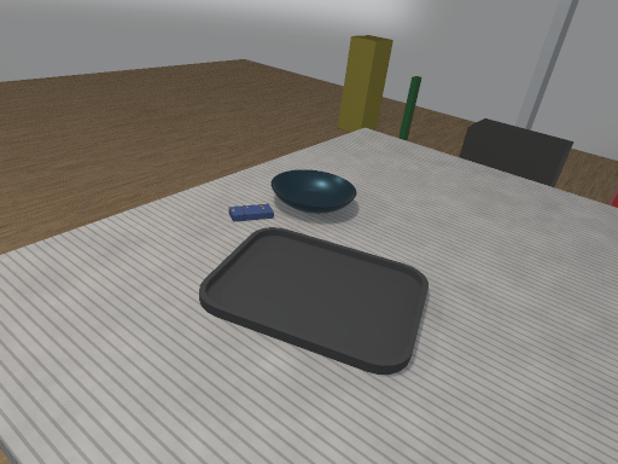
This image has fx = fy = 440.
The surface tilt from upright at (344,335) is 90°.
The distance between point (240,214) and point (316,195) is 17.7 centimetres.
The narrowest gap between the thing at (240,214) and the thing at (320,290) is 5.0 centimetres.
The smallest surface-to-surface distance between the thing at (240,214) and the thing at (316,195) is 2.0 centimetres.
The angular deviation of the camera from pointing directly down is 60°.
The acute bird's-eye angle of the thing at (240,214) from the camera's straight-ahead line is 65°.
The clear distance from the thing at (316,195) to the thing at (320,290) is 5.9 centimetres.
